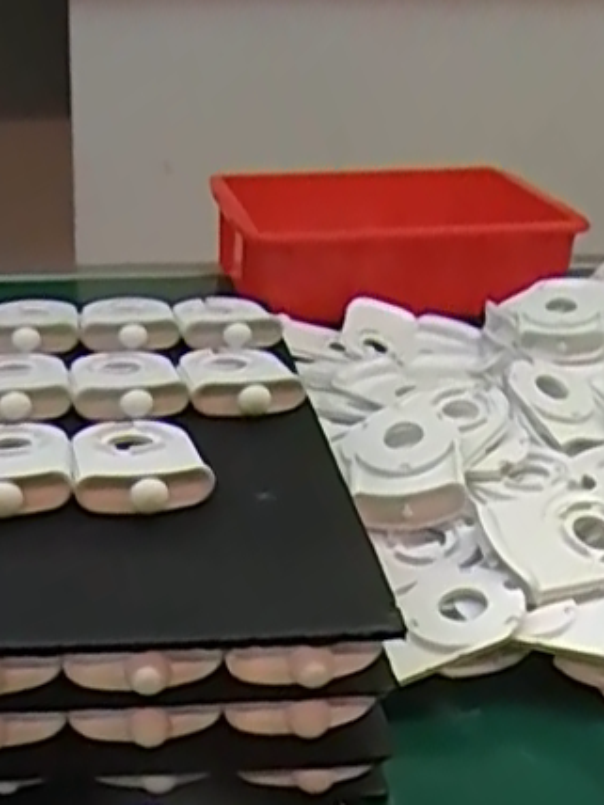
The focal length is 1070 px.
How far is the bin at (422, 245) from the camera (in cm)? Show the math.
Edges: (218, 240), (587, 230)
Actual size ≈ 34.6 cm
Apparent size = √((587 - 218)² + (240 - 230)²) = 369 px
Distance from the camera = focal length · actual size / apparent size = 1070 · 34.6 / 369 = 100.3 cm
